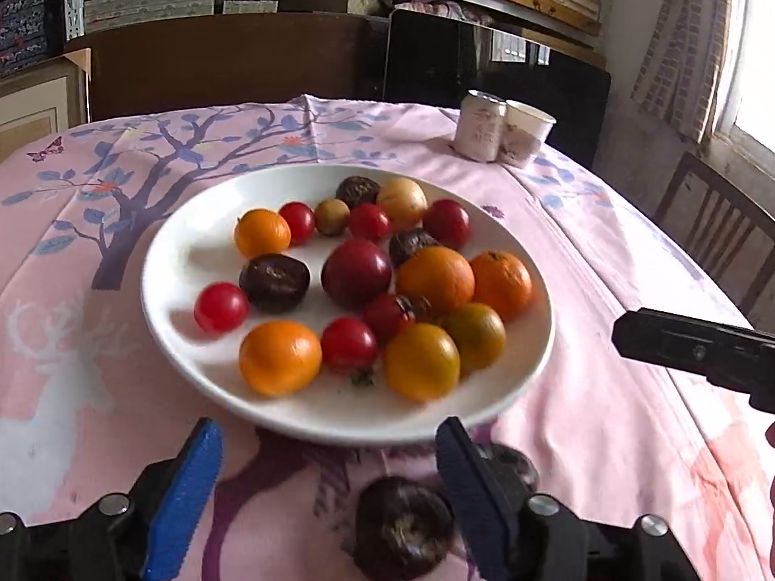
Prompt: need width of the small red tomato at (221, 308)
In inches, please. Use a full sentence.
Response: Edge to edge, the small red tomato at (221, 308) spans 1.2 in.

Prompt: From where this photo was taken, how far away is the paper cup at (526, 129) (inches)? Use a full sentence.
Response: From where the picture was taken, the paper cup at (526, 129) is about 17.9 in away.

Prompt: Between the white plate at (192, 251) and the small red tomato at (221, 308), what's closest to the camera? Use a full sentence.
Response: Of the white plate at (192, 251) and the small red tomato at (221, 308), the camera is closer to the small red tomato.

